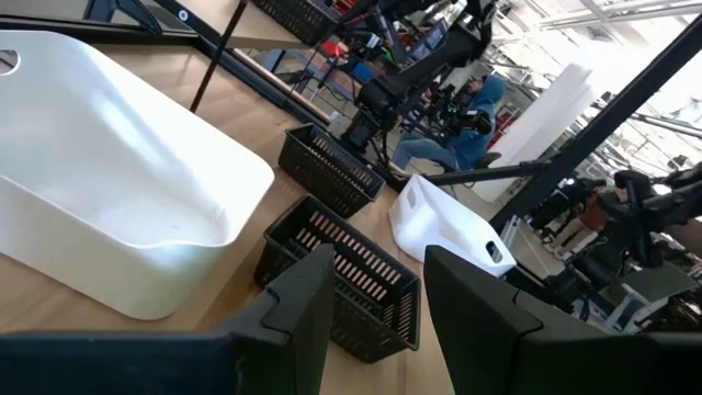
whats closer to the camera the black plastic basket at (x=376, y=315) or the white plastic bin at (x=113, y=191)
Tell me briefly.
The white plastic bin is closer.

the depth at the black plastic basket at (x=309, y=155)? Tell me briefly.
I'd estimate 19.4 inches.

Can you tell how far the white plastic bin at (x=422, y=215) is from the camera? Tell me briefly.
Roughly 21.2 inches.

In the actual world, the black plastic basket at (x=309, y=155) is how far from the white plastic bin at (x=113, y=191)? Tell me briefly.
approx 10.0 inches

